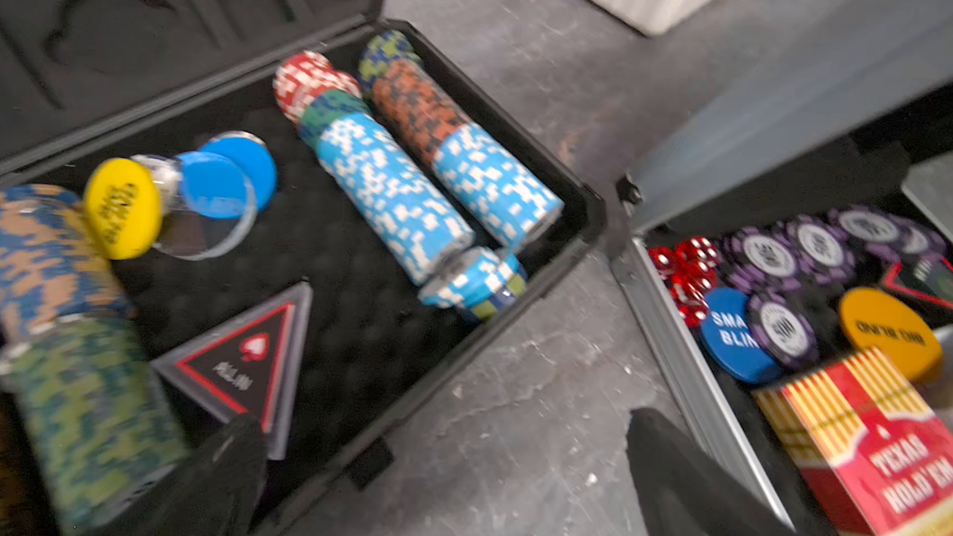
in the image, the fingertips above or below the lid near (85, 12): Below.
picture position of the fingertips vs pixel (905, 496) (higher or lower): Higher.
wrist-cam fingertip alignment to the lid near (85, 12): Left 21.1cm, up 9.3cm.
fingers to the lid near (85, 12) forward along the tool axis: 18.6cm.
